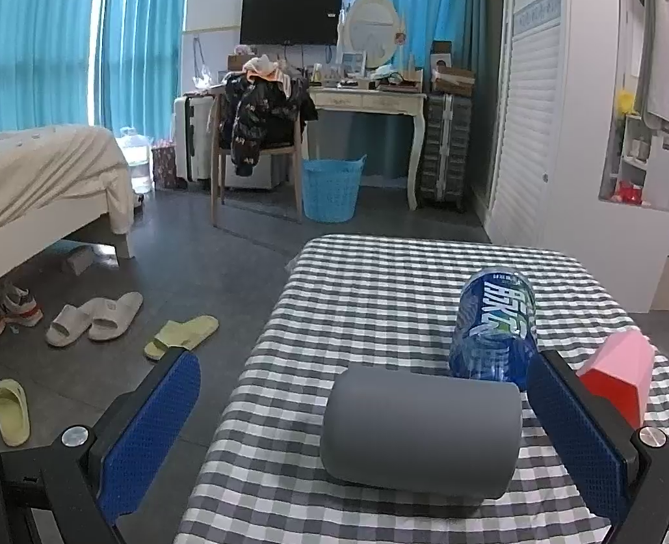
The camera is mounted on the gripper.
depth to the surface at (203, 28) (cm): 256
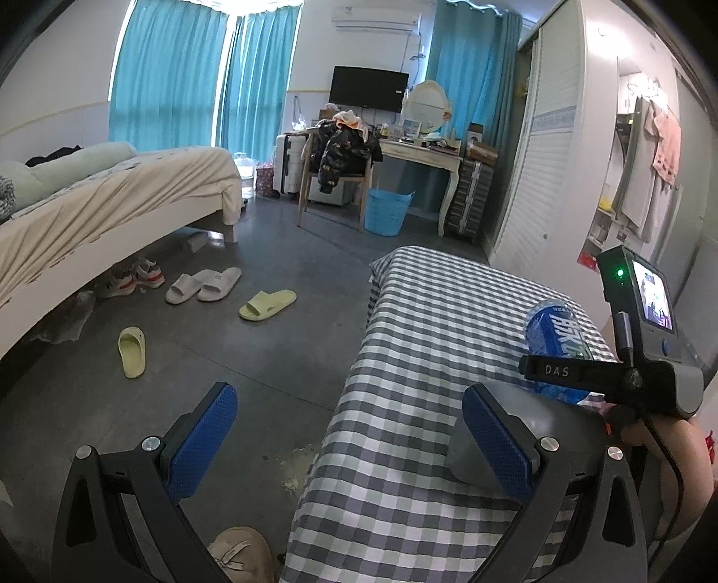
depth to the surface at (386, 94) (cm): 200
